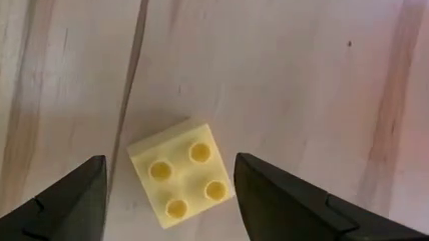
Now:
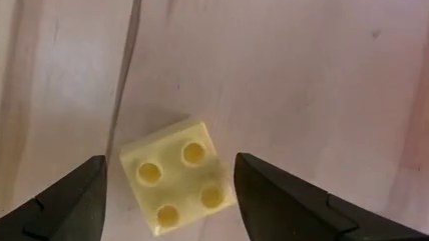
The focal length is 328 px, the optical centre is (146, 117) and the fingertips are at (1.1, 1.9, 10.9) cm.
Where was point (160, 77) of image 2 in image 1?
[164, 81]
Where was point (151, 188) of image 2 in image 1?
[162, 184]
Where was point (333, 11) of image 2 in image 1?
[315, 22]
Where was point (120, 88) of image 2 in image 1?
[127, 91]
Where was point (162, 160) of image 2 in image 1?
[172, 159]
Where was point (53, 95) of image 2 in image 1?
[63, 98]
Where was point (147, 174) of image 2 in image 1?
[158, 172]
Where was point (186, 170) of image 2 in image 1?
[194, 167]
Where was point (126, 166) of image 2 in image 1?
[137, 165]
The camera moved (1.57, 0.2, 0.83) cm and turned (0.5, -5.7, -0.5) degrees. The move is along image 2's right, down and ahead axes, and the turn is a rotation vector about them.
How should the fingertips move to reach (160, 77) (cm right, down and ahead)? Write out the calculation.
Match in image 1: (164, 81)
Lens distortion: small
Corrected for the turn = (164, 81) rotated by (-0.5, 5.7, 0.5) degrees = (197, 84)
Shift in x = 197 - 160 = 37 px
Pixels from centre = 197 - 146 = 51 px
Depth = (focal length × move right - pixels from centre × move ahead) / shift = (328 × 1.57 - 51 × 0.83) / 37 = (514.96 - 42.33) / 37 = 472.63 / 37 = 12.8 cm
Right of the camera = (x - centre x) × depth / focal length = (160 - 146) × 12.8 / 328 = 0.5 cm
Down from the camera = (y - centre y) × depth / focal length = (77 - 117) × 12.8 / 328 = -1.6 cm
From the fingertips = (right, down, depth) - fingertips = (0.5, -1.6, 12.8) - (1.1, 1.9, 10.9) = (-0.6, -3.5, 1.9) cm
Between the fingers? no
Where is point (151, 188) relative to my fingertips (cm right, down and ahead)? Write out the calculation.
Match in image 1: (162, 184)
Lens distortion: small
Corrected for the turn = (162, 184) rotated by (-0.5, 5.7, 0.5) degrees = (194, 188)
Shift in x = 194 - 151 = 43 px
Pixels from centre = 194 - 146 = 48 px
Depth = (focal length × move right - pixels from centre × move ahead) / shift = (328 × 1.57 - 48 × 0.83) / 43 = (514.96 - 39.84) / 43 = 475.12 / 43 = 11.0 cm
Right of the camera = (x - centre x) × depth / focal length = (151 - 146) × 11.0 / 328 = 0.2 cm
Down from the camera = (y - centre y) × depth / focal length = (188 - 117) × 11.0 / 328 = 2.4 cm
From the fingertips = (right, down, depth) - fingertips = (0.2, 2.4, 11.0) - (1.1, 1.9, 10.9) = (-0.9, 0.5, 0.1) cm
Between the fingers? yes
